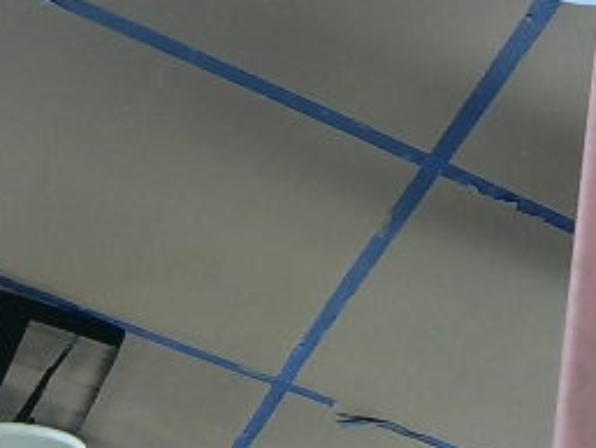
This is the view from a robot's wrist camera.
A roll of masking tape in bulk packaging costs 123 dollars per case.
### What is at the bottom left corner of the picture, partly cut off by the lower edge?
A pale object with a rounded rim

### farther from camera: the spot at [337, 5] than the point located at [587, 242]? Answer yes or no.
yes

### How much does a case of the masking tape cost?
123 dollars

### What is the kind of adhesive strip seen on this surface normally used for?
Tape is normally used for sticking things down or marking and masking off areas.

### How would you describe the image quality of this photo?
The photo is low in resolution and slightly soft, with fairly dim lighting.

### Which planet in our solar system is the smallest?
Mercury

